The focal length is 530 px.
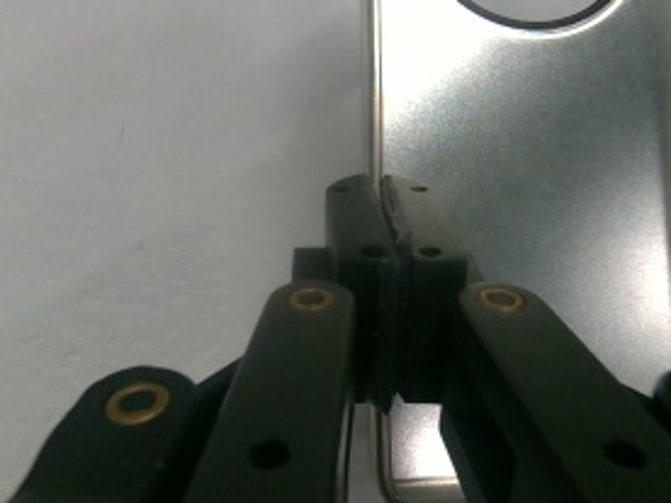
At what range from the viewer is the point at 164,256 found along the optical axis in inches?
5.39

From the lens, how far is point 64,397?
123 mm

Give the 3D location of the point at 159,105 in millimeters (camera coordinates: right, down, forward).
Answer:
(-49, -41, 150)

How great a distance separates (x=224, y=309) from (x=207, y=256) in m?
0.01

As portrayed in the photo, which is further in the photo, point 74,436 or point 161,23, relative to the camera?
point 161,23

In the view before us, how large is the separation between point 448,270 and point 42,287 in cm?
10.1

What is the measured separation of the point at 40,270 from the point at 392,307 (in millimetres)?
93

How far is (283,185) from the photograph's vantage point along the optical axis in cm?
14.8

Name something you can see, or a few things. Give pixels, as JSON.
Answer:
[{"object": "phone case", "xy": [557, 219]}]

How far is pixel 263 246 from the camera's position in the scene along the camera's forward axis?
0.14 m

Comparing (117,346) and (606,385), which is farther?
(117,346)

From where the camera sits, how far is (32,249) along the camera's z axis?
0.433 ft

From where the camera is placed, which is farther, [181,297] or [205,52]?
[205,52]

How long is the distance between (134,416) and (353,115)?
119mm

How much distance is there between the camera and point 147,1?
160 millimetres

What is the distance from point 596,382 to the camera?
0.204ft

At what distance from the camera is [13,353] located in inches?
4.87

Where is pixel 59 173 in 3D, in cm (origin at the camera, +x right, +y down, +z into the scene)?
(-7.2, -2.0, 13.9)
